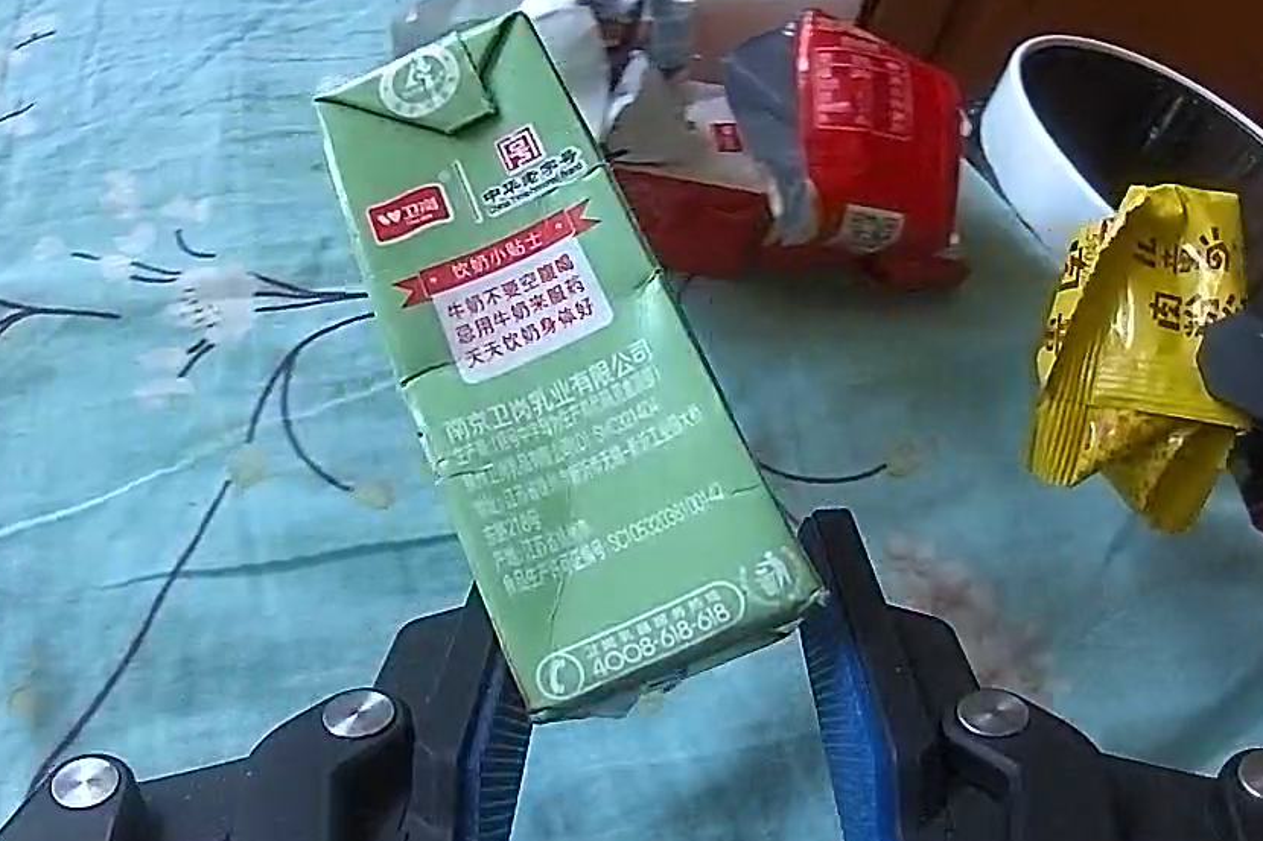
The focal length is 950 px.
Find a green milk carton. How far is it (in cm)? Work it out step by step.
Position in the image: (626, 537)
Edge pixels: (416, 421), (677, 307)
Apparent span = √((677 − 416)² + (421 − 307)²) = 285 px
Actual span ≈ 2.8 cm
Distance = focal length × actual span / apparent span = 950 × 2.8 / 285 = 9.3 cm
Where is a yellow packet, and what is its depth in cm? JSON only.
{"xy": [1149, 277], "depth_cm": 16.5}
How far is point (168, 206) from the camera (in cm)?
23.0
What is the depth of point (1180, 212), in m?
0.164
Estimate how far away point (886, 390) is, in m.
0.251
